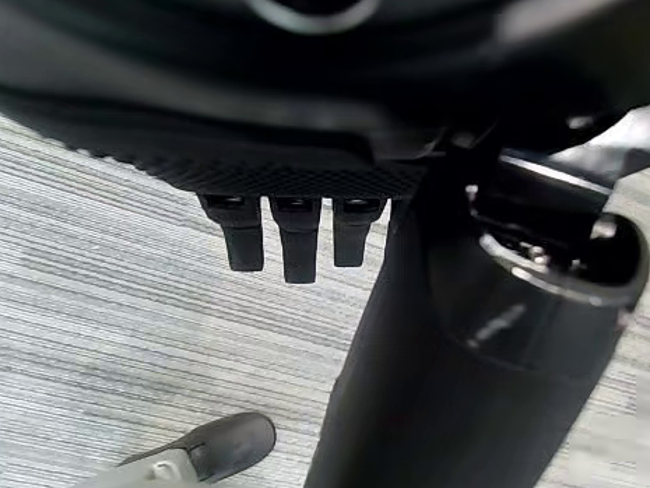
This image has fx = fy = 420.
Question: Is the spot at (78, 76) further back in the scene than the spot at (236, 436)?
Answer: no

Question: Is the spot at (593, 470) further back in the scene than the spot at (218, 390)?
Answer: yes

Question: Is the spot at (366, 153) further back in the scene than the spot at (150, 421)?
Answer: no

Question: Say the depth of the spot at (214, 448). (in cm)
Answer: About 49.2 centimeters.

